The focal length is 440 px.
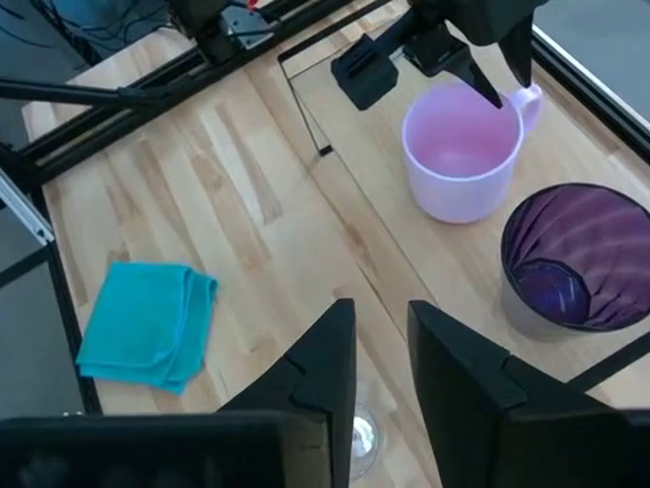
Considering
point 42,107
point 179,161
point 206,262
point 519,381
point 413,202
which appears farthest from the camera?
point 42,107

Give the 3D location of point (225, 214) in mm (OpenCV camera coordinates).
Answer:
(-137, -40, 623)

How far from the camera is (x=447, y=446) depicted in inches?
3.16

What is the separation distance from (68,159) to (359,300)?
52.5cm

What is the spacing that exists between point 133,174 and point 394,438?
532 millimetres

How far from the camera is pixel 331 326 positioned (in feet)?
0.289

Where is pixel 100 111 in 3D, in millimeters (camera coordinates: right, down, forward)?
(-359, -212, 726)

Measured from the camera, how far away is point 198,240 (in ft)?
2.026

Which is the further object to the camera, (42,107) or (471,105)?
(42,107)

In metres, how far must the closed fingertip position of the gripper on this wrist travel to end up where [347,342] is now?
0.030

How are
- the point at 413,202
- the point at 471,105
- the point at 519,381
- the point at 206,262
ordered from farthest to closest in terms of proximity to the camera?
the point at 206,262, the point at 413,202, the point at 471,105, the point at 519,381

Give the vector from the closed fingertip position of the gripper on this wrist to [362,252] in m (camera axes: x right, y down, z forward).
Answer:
(0.031, -0.007, 0.445)

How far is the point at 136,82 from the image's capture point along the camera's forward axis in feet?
2.408

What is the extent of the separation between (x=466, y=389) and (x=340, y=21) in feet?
2.415

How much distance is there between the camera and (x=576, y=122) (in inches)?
21.20

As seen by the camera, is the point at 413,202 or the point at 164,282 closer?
the point at 413,202

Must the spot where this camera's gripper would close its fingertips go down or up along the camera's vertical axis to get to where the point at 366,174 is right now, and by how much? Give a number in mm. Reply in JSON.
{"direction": "up", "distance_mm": 85}

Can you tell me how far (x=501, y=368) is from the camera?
7.1 cm

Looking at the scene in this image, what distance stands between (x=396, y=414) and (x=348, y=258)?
0.191 metres

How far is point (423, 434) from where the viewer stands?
454 mm

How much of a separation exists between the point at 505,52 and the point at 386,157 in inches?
5.90

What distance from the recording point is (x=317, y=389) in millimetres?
64

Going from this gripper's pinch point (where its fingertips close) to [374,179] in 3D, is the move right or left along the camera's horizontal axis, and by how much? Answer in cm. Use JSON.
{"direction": "right", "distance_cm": 3.1}

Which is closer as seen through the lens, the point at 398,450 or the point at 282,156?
the point at 398,450

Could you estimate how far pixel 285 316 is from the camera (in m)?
0.547

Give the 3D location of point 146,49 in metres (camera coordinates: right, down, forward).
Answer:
(-0.309, -0.339, 0.783)

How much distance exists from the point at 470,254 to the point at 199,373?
35.9cm
